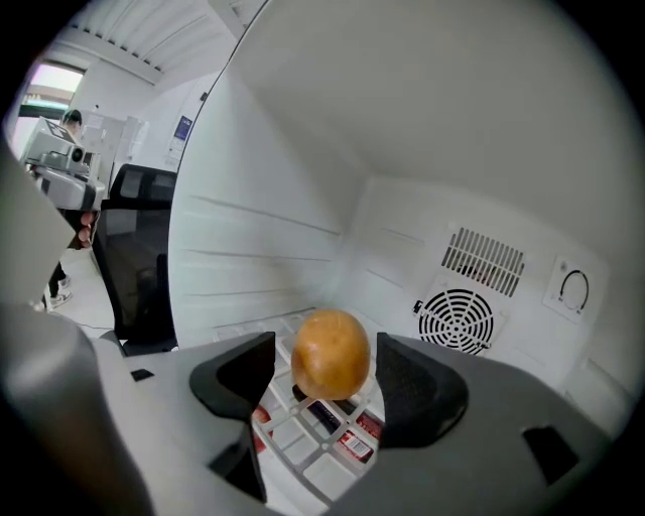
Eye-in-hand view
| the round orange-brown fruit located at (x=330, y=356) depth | 71 mm |
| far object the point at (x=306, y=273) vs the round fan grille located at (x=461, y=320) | the point at (x=306, y=273) |
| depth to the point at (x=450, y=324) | 126 mm |
